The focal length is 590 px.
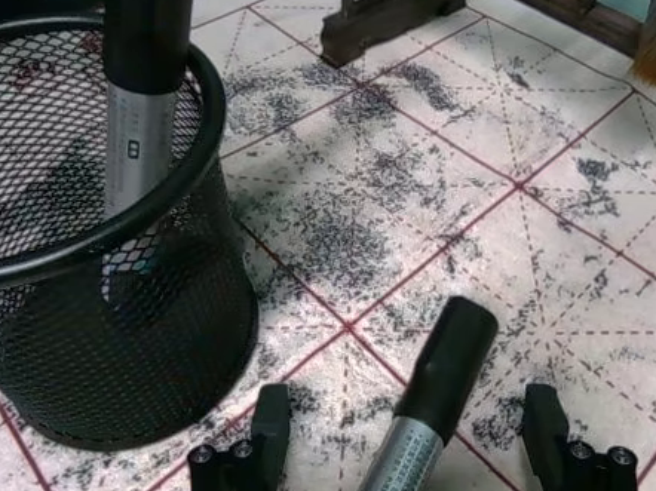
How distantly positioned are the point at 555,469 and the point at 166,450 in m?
0.11

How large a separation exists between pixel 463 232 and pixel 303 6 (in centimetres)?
18.3

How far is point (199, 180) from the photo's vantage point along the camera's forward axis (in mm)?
120

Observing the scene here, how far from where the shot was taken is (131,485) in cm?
17.2

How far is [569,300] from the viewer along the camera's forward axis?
204mm

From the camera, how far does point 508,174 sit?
24.4 cm

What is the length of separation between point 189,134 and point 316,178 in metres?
0.10

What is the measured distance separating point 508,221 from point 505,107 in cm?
7.4

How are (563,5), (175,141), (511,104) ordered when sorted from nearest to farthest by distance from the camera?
(175,141) < (563,5) < (511,104)

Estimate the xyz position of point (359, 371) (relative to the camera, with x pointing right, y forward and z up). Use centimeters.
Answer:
(1.1, 19.0, -4.0)

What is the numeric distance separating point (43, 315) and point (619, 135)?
24.3 cm

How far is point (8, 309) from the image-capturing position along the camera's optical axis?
4.87 inches

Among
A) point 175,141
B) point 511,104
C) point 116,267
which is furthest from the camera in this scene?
point 511,104

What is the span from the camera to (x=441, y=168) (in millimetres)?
247

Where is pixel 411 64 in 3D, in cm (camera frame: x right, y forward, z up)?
(4.4, 29.6, 9.4)

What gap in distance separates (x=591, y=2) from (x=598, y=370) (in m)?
0.14

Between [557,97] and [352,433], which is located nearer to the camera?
[352,433]

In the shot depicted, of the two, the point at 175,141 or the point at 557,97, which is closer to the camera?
the point at 175,141

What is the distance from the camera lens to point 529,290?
20.7 cm

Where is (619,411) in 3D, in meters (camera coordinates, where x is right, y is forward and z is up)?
(0.092, 0.178, -0.052)

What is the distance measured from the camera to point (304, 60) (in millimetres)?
299

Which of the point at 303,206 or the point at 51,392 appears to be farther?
the point at 303,206

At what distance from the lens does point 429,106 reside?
274 mm
